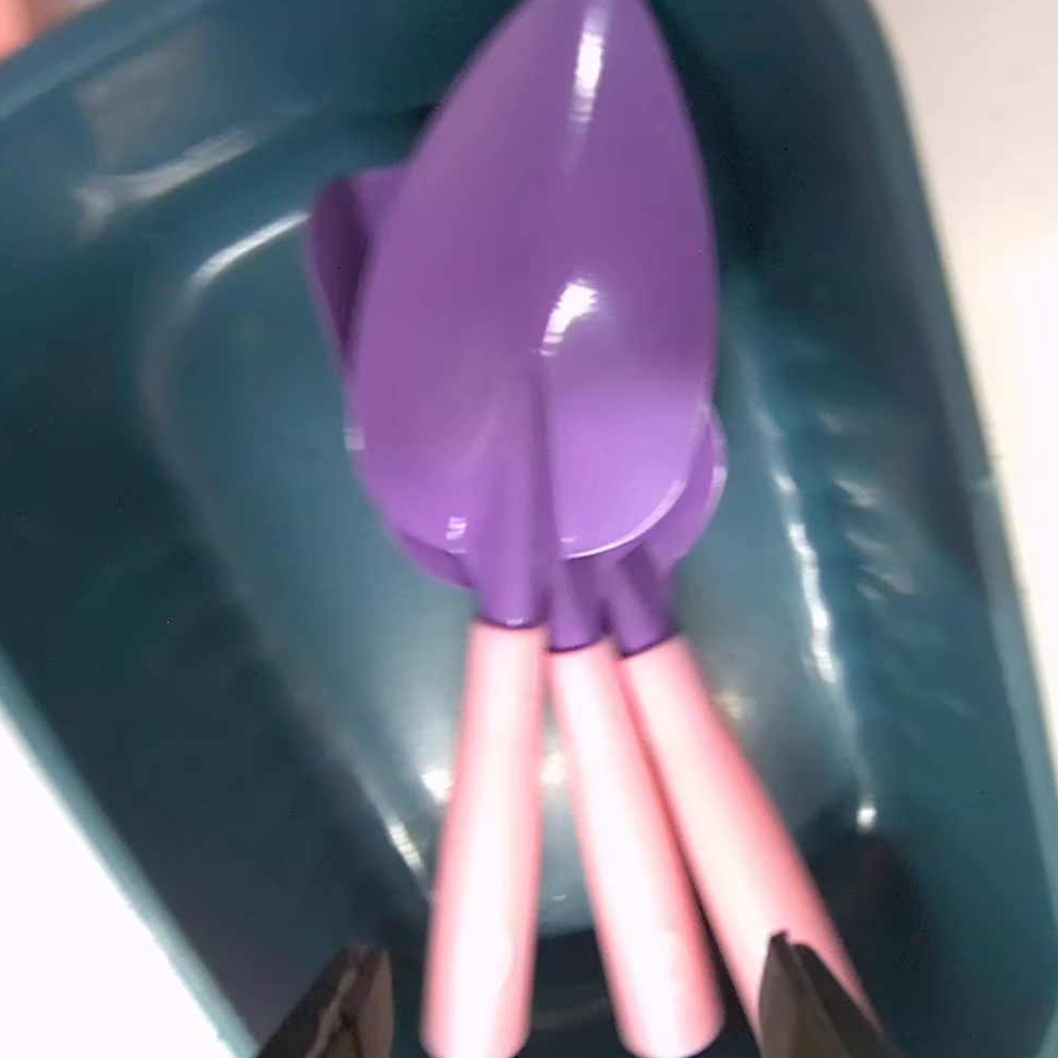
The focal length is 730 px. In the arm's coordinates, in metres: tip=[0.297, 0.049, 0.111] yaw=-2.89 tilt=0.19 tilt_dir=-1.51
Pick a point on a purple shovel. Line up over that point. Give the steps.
Purple shovel: at (532, 320)
Where the gripper would land: (560, 725)
Offset right in the image: about -0.006 m
Offset up in the image: about 0.079 m
Image right, in the arm's axes = (cos(yaw), sin(yaw)) = (cos(-2.89), sin(-2.89)) = (-0.969, -0.249)
Image up, in the arm's axes = (-sin(yaw), cos(yaw)) = (0.249, -0.969)
Move = offset right * image right + offset up * image up = -0.006 * (-0.969, -0.249) + 0.079 * (0.249, -0.969) = (0.025, -0.075) m
Goal = tip + move = (0.297, 0.049) + (0.025, -0.075) = (0.322, -0.026) m
Length of the move = sqrt(0.025^2 + (-0.075)^2) = 0.079 m
Lined up already (within 0.02 m)? 0.079 >= 0.02, so no
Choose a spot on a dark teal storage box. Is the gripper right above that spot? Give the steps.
Dark teal storage box: at (201, 625)
Where the gripper would land: (560, 725)
Offset right in the image: about -0.084 m
Offset up in the image: about 0.016 m
Image right, in the arm's axes = (cos(yaw), sin(yaw)) = (cos(-2.89), sin(-2.89)) = (-0.969, -0.249)
Image up, in the arm's axes = (-sin(yaw), cos(yaw)) = (0.249, -0.969)
Move = offset right * image right + offset up * image up = -0.084 * (-0.969, -0.249) + 0.016 * (0.249, -0.969) = (0.085, 0.005) m
Goal = tip + move = (0.297, 0.049) + (0.085, 0.005) = (0.382, 0.054) m
Length of the move = sqrt(0.085^2 + 0.005^2) = 0.085 m
Lined up (within 0.02 m)? 0.085 >= 0.02, so no
